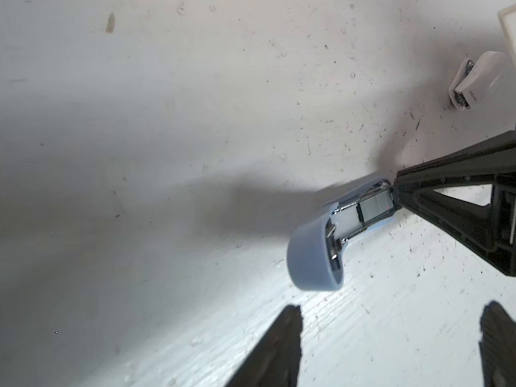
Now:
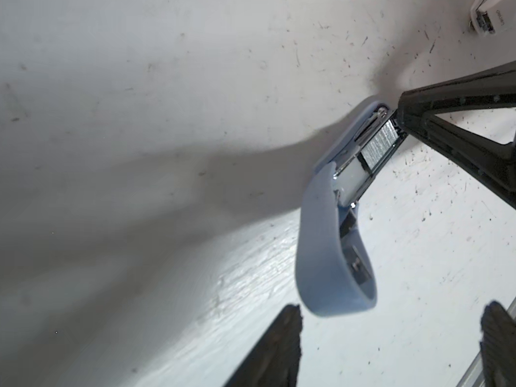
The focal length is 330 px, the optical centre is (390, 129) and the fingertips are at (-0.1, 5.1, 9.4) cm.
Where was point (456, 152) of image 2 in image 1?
[442, 221]
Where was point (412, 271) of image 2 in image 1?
[410, 323]
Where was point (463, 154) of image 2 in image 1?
[448, 223]
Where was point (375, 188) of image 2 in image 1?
[373, 247]
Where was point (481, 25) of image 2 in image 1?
[459, 101]
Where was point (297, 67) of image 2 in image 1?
[309, 155]
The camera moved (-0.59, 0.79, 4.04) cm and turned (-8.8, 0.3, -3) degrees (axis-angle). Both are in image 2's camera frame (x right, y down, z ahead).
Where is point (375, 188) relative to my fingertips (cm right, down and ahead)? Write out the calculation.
In image 1: (373, 247)
Lens distortion: small
Corrected for the turn = (373, 247) rotated by (8.8, -0.3, 3) degrees = (367, 191)
Disparity in x = 367 - 375 = -8 px, too small to triangulate
Depth ≈ 17.4 cm
Right of the camera ≈ -0.8 cm
Down from the camera ≈ 2.9 cm
From the fingertips = (right, down, depth) - fingertips = (-0.8, 2.9, 17.4) - (-0.1, 5.1, 9.4) = (-0.7, -2.2, 8.0) cm
Would the fingertips close on that exact spot? no
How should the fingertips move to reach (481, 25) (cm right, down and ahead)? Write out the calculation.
In image 1: (459, 101)
Lens distortion: small, but non-square pixels can throw off triangulation
Depth ≈ 24.5 cm
Right of the camera ≈ 6.8 cm
Down from the camera ≈ -7.3 cm
From the fingertips = (right, down, depth) - fingertips = (6.8, -7.3, 24.5) - (-0.1, 5.1, 9.4) = (6.9, -12.4, 15.1) cm
Would the fingertips close on that exact spot? no
